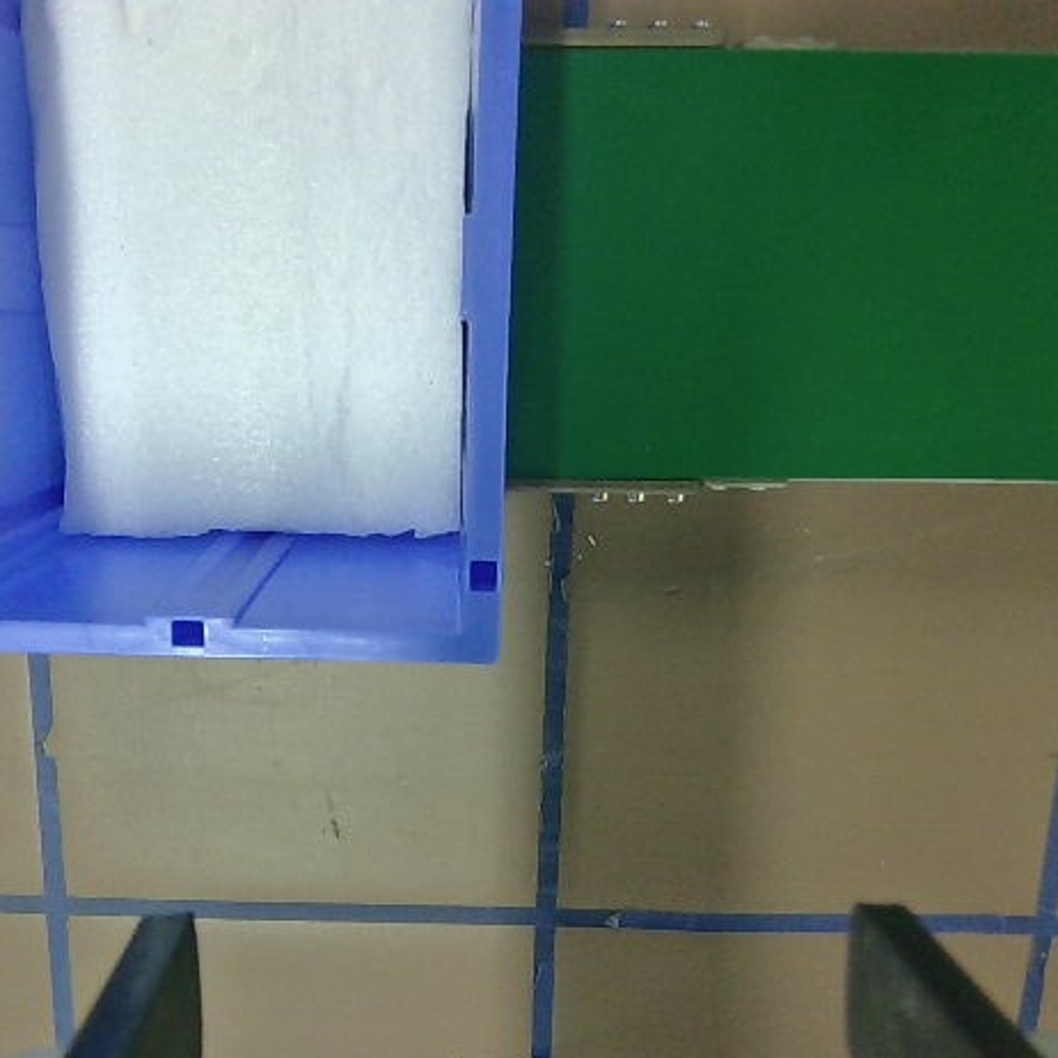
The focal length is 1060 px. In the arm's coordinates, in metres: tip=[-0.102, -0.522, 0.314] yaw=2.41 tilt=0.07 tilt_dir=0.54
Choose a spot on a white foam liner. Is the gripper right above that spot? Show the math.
White foam liner: pixel (257, 255)
Going straight down, the gripper lands at: (486, 629)
Error right in the image ≈ -0.085 m
Error up in the image ≈ 0.128 m
Image right, in the arm's axes = (cos(yaw), sin(yaw)) = (cos(2.41), sin(2.41)) = (-0.744, 0.668)
Image up, in the arm's axes = (-sin(yaw), cos(yaw)) = (-0.668, -0.744)
Move = error right × image right + error up × image up = -0.085 × (-0.744, 0.668) + 0.128 × (-0.668, -0.744) = (-0.022, -0.152) m
New position = tip + move = (-0.102, -0.522) + (-0.022, -0.152) = (-0.124, -0.674) m
Length of the move = √((-0.022)² + (-0.152)²) = 0.154 m
Lined up (within 0.02 m)? 0.154 ≥ 0.02, so no
